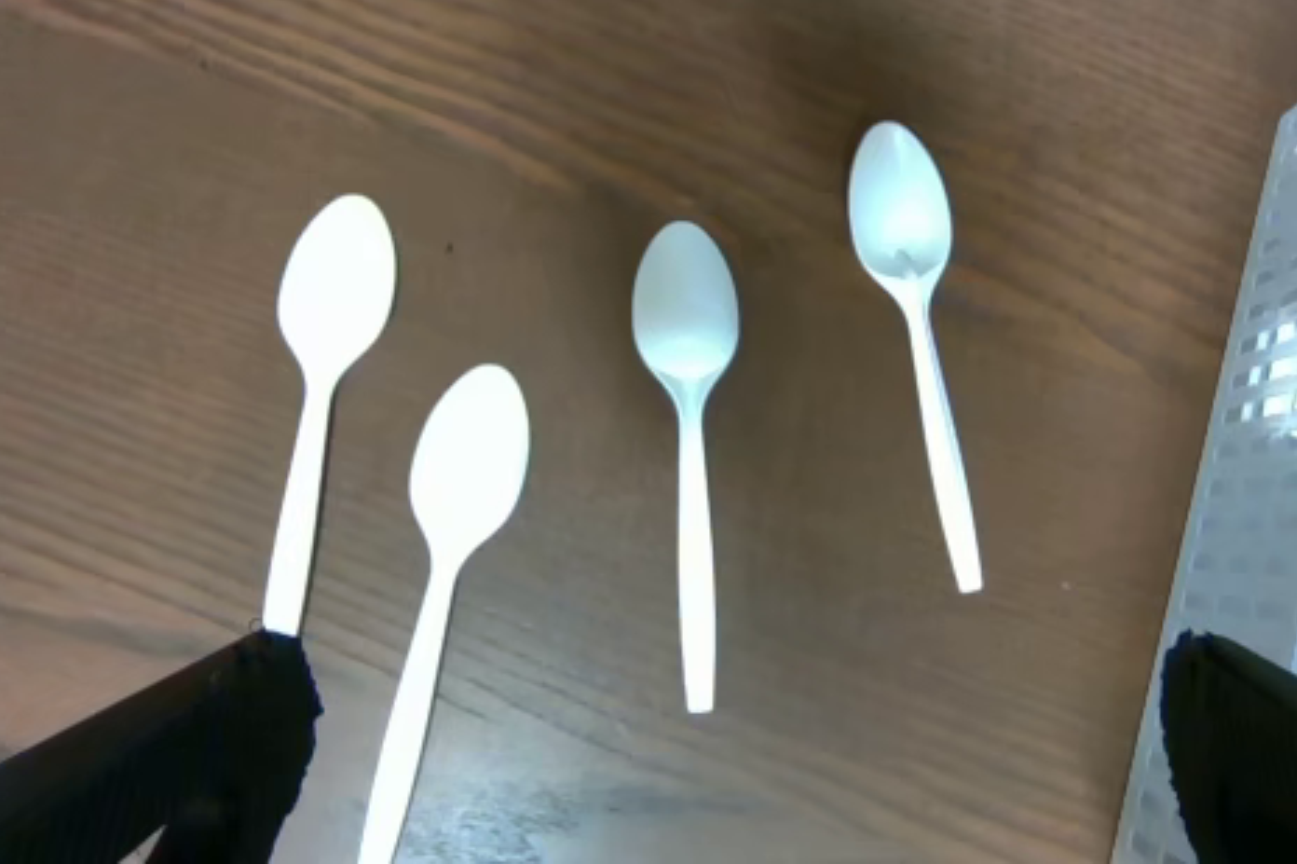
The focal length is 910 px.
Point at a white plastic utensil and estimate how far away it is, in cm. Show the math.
Pixel: (686, 306)
Endpoints: (684, 222), (684, 669)
Size in the image = 669 − 222 = 447 px
Physical size ≈ 15.5 cm
Depth = focal length × physical size ÷ size in the image = 910 × 15.5 ÷ 447 = 31.6 cm
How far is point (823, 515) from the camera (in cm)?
31.7
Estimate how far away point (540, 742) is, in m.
0.296
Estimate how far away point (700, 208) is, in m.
0.332
